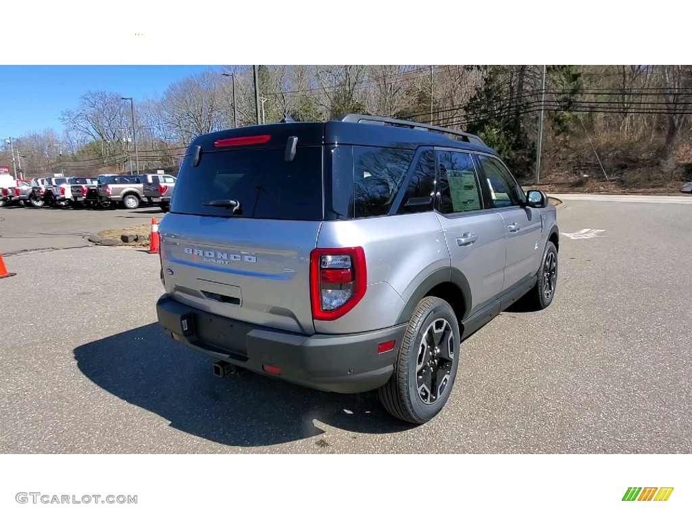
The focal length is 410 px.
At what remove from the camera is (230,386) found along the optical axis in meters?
3.30

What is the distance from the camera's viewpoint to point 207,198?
2.82 meters

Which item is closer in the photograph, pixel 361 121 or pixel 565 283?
pixel 361 121

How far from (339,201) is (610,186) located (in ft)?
127

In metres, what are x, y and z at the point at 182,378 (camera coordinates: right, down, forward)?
(-1.38, 1.01, 3.43)

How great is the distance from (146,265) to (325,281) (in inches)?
265

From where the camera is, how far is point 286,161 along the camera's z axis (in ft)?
7.94

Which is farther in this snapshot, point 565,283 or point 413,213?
point 565,283

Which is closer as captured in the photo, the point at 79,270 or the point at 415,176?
the point at 415,176

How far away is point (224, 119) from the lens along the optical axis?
5403cm

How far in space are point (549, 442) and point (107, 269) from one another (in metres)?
7.61

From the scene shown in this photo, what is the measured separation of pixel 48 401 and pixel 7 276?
5.26 meters

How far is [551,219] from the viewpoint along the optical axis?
16.5 ft

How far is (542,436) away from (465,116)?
39.6m

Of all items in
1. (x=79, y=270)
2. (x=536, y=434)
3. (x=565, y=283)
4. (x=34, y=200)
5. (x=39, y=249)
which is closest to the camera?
(x=536, y=434)

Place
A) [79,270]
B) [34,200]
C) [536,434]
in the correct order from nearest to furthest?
[536,434], [79,270], [34,200]

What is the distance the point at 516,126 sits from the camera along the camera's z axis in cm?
3716

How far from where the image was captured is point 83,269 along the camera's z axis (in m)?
7.56

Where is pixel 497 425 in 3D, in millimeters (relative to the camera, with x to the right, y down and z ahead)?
(1009, 1109, 2723)

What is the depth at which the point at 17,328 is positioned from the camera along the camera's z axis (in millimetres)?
4570

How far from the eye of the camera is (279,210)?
7.86 feet

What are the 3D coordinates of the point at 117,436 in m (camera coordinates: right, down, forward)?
(-1.49, 1.16, 2.65)

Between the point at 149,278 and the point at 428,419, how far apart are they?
18.2 feet
